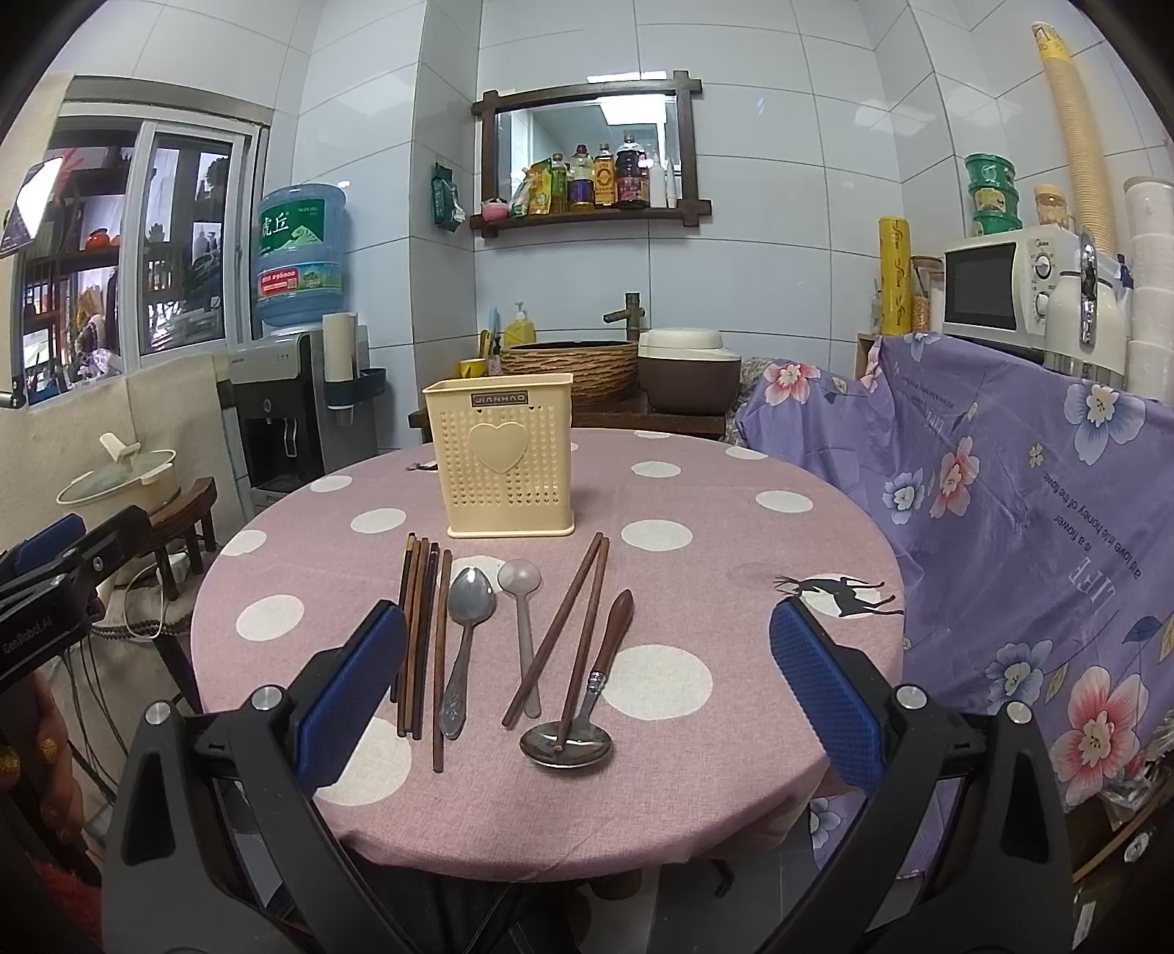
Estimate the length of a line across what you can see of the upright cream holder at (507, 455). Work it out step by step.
True size ≈ 13.0 cm
Opposite edges: (437, 456), (570, 454)
Size in the image = √((570 - 437)² + (456 - 454)²) = 133 px
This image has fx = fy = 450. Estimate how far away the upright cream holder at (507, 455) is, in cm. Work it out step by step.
Depth = focal length × true size / size in the image = 450 × 13.0 / 133 = 44.0 cm
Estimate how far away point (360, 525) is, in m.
0.482
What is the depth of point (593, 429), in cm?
86.0
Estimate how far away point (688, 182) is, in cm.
115.5
